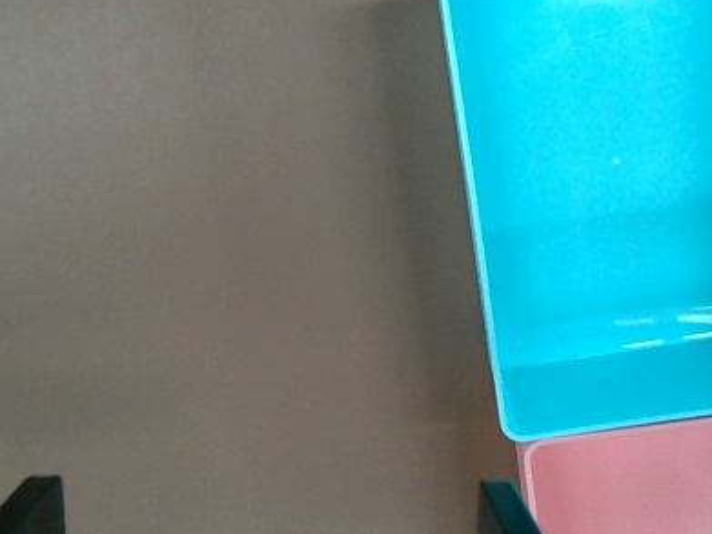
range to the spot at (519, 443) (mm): 518
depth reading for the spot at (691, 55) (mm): 517
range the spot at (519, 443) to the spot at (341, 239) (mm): 200
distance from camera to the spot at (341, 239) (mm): 551
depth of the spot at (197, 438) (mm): 593
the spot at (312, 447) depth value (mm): 594
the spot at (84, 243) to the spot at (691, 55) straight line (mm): 483
